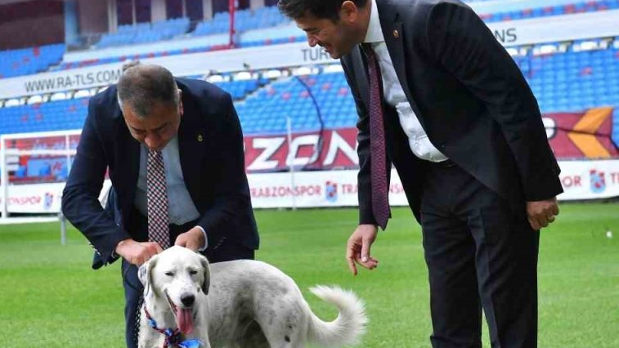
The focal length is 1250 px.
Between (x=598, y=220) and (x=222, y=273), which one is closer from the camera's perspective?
(x=222, y=273)

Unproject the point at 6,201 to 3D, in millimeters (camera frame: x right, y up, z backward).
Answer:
(-6527, -595, -26587)

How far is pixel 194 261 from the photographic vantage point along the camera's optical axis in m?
4.52

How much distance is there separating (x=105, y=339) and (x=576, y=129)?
1867 centimetres

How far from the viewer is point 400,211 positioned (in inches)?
971

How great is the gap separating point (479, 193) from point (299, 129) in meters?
27.5

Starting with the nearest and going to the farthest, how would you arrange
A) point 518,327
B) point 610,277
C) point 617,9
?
point 518,327, point 610,277, point 617,9

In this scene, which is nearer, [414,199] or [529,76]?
[414,199]

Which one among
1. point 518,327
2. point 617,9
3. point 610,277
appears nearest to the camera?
point 518,327

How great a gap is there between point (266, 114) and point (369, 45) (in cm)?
2964

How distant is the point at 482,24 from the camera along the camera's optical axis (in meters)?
4.13

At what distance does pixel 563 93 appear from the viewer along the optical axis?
29.7 meters

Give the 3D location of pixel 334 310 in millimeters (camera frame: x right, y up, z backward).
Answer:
(195, -1062, -9755)

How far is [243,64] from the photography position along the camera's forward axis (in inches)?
1229

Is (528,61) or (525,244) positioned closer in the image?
(525,244)

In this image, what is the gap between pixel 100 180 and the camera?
5122 mm

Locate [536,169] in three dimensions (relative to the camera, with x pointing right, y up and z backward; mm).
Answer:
(733, 15, -4087)

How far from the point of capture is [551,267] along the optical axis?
12.7 m

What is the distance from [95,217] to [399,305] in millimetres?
5376

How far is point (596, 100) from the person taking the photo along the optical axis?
29052mm

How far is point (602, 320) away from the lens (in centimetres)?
872

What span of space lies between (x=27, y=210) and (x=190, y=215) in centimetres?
2438

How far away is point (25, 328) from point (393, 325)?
2736 mm
